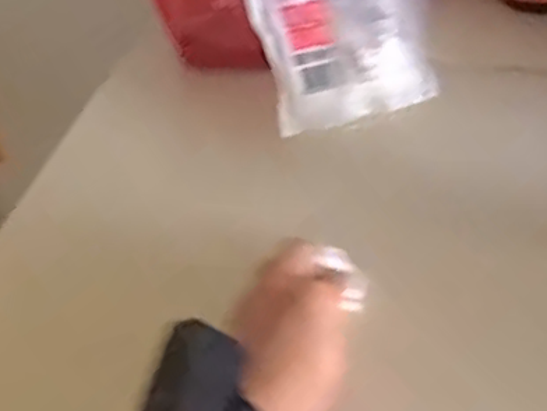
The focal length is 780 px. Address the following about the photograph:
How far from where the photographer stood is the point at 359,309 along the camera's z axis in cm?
46.4

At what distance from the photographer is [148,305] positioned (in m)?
0.533

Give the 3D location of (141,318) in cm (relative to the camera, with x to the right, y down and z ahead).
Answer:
(-8.7, 7.4, 53.3)

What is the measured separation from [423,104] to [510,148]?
7.3 cm

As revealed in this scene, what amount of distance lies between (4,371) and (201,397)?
0.245 metres

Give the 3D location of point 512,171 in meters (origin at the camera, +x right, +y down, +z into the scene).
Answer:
(0.171, -0.025, 0.556)

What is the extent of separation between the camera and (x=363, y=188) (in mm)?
561

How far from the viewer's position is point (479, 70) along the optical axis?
64.6 cm

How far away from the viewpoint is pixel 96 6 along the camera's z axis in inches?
38.13

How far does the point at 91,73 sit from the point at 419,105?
55.3 cm

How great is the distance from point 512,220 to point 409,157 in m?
0.087

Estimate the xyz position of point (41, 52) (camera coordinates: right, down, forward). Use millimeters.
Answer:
(-305, -201, 1023)

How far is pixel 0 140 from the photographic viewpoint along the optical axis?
1145mm

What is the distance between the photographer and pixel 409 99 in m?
0.603

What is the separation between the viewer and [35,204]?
0.542 metres

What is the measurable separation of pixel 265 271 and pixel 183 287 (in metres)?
0.103

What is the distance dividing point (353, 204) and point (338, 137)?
0.063m

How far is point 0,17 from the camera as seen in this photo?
39.92 inches
